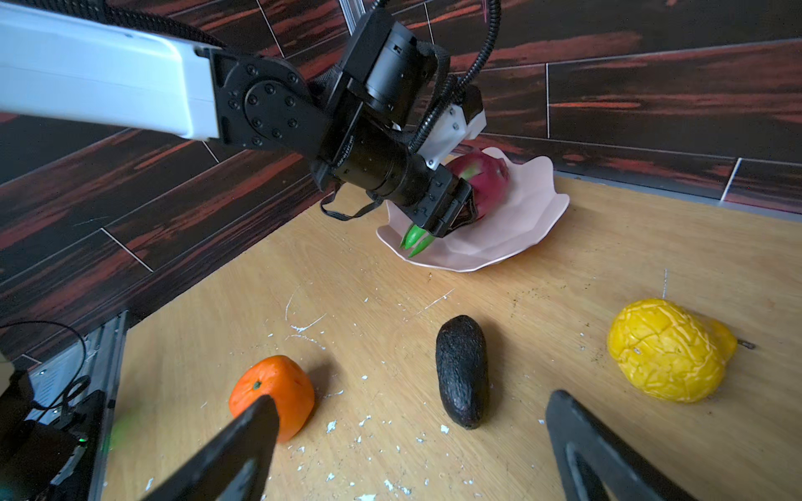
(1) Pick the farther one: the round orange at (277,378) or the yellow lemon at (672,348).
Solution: round orange
